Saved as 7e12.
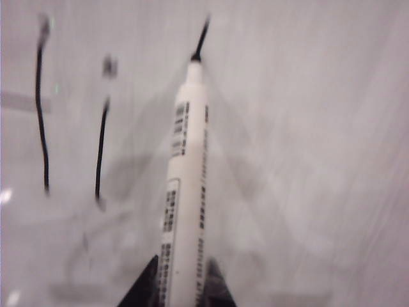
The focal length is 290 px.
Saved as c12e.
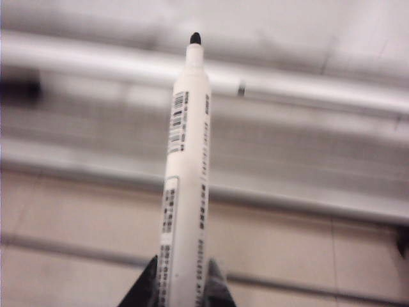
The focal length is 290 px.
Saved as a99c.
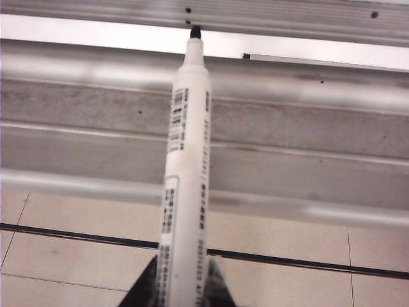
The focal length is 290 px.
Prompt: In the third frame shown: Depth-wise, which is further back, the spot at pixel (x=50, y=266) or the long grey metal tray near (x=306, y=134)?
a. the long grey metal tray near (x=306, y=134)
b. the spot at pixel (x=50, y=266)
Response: b. the spot at pixel (x=50, y=266)

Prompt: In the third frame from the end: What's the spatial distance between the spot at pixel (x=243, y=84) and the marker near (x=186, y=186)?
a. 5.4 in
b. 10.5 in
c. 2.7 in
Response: c. 2.7 in

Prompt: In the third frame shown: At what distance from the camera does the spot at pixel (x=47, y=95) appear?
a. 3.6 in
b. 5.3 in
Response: b. 5.3 in

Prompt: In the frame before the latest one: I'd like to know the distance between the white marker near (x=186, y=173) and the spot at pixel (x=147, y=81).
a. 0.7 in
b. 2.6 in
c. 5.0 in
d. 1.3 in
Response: c. 5.0 in

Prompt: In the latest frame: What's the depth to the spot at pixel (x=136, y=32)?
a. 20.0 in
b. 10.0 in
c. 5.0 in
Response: c. 5.0 in

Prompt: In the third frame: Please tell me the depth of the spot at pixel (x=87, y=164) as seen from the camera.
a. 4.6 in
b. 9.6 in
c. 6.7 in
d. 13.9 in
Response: a. 4.6 in

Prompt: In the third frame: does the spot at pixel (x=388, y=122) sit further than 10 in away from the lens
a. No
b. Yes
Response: a. No

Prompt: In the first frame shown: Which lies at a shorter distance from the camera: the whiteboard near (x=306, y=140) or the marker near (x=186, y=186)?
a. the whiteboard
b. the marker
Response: b. the marker

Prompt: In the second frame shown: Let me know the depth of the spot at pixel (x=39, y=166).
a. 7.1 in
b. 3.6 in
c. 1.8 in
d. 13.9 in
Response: a. 7.1 in

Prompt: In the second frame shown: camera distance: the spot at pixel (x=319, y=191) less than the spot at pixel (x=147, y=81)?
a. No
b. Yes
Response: b. Yes

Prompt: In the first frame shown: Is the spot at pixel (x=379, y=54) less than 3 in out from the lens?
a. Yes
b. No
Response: b. No

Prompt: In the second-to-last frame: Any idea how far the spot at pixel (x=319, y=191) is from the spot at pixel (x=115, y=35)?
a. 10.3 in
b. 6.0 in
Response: b. 6.0 in

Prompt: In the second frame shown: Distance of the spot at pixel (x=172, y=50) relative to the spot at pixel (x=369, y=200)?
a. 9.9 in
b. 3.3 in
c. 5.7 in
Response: c. 5.7 in

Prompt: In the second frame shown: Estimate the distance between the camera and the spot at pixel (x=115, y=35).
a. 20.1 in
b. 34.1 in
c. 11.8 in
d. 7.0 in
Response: d. 7.0 in

